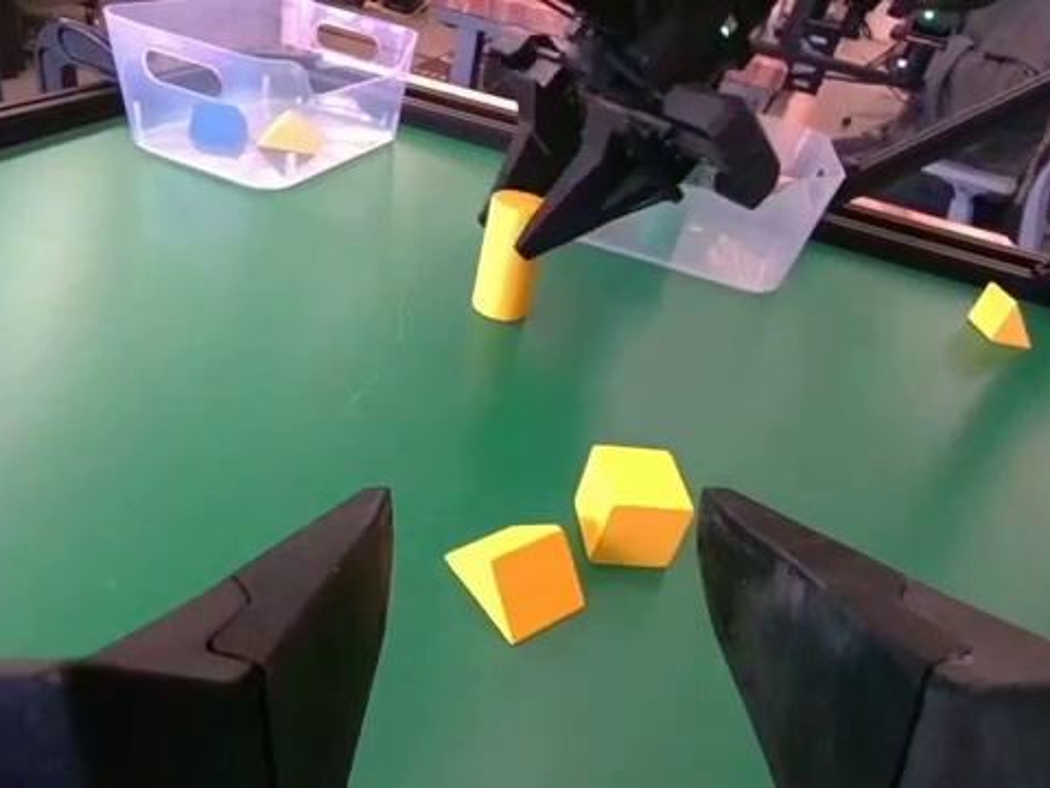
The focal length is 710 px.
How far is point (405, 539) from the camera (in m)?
0.25
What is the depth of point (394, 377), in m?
0.32
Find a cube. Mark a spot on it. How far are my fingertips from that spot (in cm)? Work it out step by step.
Where the fingertips would meet: pixel (554, 525), depth ≈ 11.0 cm
Cube: pixel (633, 504), depth ≈ 23.4 cm
Forward = object depth − fingertip depth = 23.4 − 11.0 = 12.4 cm
Right of the fingertips ≈ 3.7 cm
Down from the fingertips ≈ 1.5 cm
Distance = √(forward² + right² + down²) = √(12.4² + 3.7² + 1.5²) = 13.0 cm
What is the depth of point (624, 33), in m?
0.31
